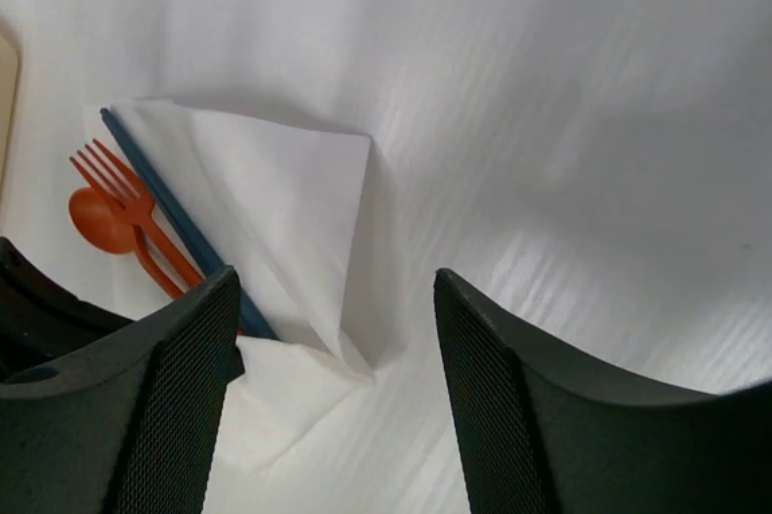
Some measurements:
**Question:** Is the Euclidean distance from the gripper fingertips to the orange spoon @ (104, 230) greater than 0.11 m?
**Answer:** Yes.

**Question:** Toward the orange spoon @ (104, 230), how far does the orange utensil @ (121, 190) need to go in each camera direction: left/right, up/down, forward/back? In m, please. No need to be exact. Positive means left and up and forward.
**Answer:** 0.01, -0.02, 0.01

